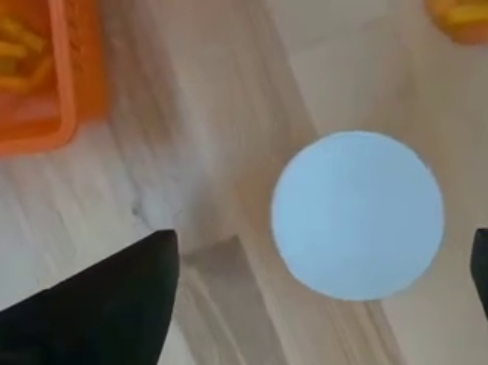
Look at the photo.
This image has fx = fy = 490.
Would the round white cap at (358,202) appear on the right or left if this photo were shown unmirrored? right
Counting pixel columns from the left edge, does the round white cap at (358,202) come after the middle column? yes
